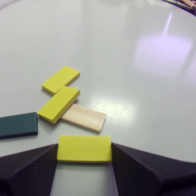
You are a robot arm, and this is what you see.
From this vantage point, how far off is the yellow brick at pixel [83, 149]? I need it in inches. About 5.6 inches.
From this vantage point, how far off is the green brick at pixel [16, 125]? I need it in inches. About 4.9 inches.
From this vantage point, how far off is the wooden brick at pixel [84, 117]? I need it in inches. About 5.2 inches.
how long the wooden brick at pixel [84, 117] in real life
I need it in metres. About 0.035 metres.
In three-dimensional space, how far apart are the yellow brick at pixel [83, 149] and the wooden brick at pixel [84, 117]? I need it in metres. About 0.033 metres.
